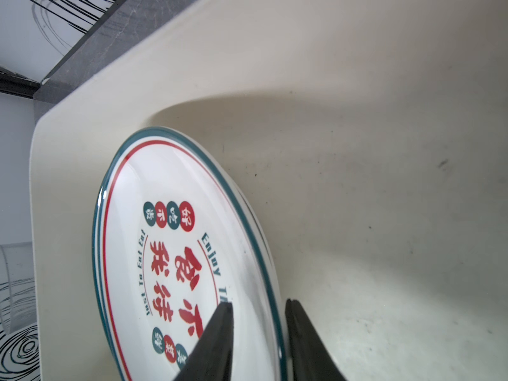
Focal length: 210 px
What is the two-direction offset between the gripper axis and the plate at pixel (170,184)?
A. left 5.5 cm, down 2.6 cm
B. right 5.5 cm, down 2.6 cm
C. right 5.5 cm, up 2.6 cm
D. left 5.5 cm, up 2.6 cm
D

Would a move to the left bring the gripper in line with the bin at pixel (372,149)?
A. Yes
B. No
B

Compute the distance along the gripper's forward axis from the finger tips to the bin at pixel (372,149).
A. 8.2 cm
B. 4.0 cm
B

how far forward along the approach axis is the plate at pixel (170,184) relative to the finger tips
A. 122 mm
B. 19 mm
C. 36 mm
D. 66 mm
D

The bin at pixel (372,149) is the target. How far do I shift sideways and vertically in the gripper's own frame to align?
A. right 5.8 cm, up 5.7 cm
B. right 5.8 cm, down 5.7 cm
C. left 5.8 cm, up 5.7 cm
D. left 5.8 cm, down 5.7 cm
A

